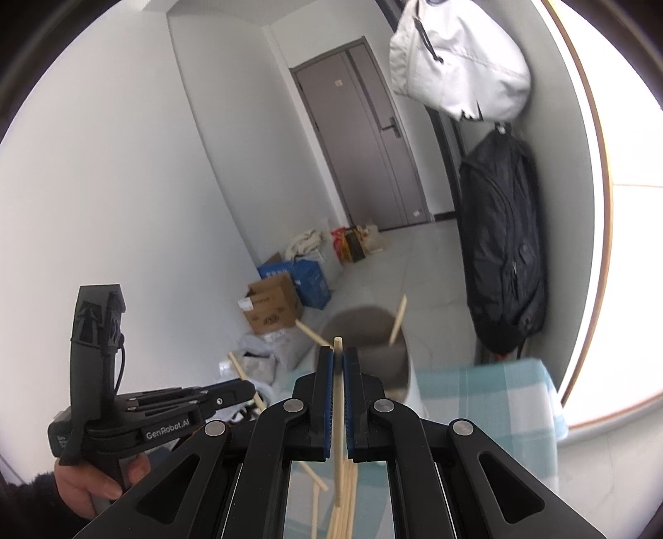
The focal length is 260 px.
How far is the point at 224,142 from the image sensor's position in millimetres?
1289

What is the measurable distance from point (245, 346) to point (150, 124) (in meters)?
1.27

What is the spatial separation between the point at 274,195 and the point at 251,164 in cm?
29.4

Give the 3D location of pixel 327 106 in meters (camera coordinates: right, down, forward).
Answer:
(-0.115, -1.781, 2.060)

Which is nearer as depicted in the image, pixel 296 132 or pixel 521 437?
pixel 521 437

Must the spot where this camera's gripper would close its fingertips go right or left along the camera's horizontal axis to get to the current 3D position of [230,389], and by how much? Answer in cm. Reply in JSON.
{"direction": "left", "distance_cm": 9.1}

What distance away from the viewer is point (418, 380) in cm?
37.9

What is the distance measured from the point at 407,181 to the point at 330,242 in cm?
114.3

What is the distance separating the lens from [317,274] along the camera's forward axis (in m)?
1.54

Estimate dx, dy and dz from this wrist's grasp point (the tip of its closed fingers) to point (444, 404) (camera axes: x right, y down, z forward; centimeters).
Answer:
(15.0, 13.3, 19.0)

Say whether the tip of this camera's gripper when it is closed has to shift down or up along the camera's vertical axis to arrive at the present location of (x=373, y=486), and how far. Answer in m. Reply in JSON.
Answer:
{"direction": "down", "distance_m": 0.210}

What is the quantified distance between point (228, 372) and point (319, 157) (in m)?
2.17

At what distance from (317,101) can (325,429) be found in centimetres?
275.3

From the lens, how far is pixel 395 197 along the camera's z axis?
93.94 inches

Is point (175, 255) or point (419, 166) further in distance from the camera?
point (419, 166)

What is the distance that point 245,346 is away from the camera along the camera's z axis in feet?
4.10

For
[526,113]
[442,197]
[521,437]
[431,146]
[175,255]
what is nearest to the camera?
[521,437]

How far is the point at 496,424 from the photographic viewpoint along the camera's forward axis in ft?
0.83

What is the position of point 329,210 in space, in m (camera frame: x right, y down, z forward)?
(-0.101, -0.775, 2.483)

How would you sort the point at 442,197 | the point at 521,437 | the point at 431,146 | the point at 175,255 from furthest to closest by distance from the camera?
the point at 442,197
the point at 431,146
the point at 175,255
the point at 521,437

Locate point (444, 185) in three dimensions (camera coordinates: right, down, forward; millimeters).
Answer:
(985, -962, 2141)

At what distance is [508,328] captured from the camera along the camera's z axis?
431mm

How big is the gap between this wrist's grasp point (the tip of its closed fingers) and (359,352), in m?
0.15

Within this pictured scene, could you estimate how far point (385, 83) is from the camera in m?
1.77

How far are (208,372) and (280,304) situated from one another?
491 mm

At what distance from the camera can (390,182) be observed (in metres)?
2.32

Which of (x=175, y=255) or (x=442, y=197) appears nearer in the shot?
(x=175, y=255)
